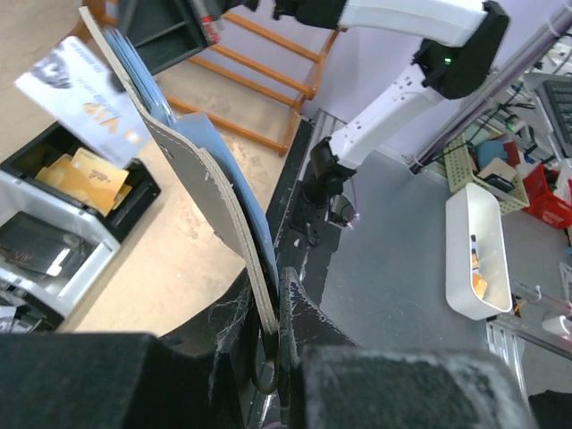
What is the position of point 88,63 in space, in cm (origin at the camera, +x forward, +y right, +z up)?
(26.1, -15.3, 11.7)

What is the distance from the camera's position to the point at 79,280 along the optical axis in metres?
0.46

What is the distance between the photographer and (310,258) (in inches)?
26.47

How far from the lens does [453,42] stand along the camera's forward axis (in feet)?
1.40

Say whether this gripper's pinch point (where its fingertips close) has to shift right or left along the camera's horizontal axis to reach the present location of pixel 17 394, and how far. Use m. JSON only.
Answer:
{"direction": "left", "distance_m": 0.016}

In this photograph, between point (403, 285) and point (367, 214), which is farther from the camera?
point (367, 214)

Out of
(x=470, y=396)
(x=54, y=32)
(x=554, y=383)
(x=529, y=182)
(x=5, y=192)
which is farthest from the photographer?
(x=529, y=182)

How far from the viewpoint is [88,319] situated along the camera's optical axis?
0.48 metres

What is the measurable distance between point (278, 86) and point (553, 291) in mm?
2453

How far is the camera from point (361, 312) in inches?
25.80

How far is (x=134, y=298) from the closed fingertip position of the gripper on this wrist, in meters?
0.45

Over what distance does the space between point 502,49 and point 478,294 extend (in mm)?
516

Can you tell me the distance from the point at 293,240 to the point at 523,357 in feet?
1.91

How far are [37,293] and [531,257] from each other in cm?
283.1

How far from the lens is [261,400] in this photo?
0.364 feet

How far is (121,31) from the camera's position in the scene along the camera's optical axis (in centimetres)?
26.2

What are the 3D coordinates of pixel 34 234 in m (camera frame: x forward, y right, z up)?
(0.491, -0.366, -0.024)

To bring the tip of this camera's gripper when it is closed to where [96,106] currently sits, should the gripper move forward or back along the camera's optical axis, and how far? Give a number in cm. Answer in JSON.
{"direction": "forward", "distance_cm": 11.8}

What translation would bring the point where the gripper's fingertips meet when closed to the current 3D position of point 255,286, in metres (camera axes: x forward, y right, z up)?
(-0.043, -0.003, 0.004)

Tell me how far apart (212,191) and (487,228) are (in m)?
0.90

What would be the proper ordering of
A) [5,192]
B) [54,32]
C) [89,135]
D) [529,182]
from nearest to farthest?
[89,135] → [5,192] → [54,32] → [529,182]

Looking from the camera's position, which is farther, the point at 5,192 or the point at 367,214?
the point at 367,214

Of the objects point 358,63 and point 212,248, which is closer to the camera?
point 212,248

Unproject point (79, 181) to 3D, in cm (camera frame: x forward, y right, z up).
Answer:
(54.6, -33.4, 5.7)

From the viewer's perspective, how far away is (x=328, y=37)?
28.71 inches

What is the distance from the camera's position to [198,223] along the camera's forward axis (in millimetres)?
626

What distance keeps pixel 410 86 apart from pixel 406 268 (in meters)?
0.40
